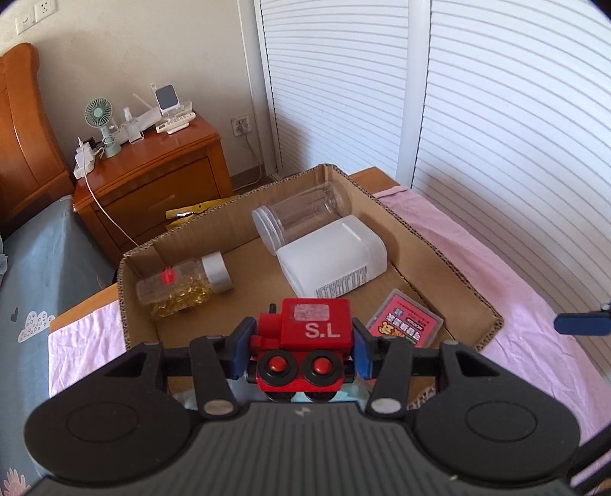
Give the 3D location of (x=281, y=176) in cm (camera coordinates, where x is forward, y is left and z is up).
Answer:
(138.8, 10.4, 40.2)

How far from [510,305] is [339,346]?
0.803ft

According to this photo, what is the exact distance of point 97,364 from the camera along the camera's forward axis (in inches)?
9.57

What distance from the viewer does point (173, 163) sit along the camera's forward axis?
0.72 meters

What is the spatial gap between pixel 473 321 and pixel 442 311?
0.04 meters

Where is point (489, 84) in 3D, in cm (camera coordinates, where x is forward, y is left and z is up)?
(32.4, -30.5, 27.9)

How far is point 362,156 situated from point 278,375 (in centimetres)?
78.8

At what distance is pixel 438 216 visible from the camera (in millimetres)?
349

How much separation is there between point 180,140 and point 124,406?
2.737 ft

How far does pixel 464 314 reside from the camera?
19.7cm

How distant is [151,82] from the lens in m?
0.81

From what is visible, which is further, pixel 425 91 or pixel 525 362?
pixel 425 91

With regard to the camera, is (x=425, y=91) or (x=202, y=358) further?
(x=425, y=91)

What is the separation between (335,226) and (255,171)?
46.95 inches

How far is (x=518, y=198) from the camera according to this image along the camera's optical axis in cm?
38.5

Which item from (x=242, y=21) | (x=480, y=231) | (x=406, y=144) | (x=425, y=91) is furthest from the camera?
(x=242, y=21)

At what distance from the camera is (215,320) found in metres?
0.26

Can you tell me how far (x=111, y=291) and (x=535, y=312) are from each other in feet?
1.69

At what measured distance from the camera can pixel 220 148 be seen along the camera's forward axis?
77.6 centimetres

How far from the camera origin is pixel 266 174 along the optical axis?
4.596ft

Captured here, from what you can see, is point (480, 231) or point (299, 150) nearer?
point (480, 231)

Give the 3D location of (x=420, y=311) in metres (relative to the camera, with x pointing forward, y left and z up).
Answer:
(0.230, -0.104, -0.048)

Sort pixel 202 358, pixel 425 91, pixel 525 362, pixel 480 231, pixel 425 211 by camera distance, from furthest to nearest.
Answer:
1. pixel 480 231
2. pixel 425 91
3. pixel 425 211
4. pixel 525 362
5. pixel 202 358
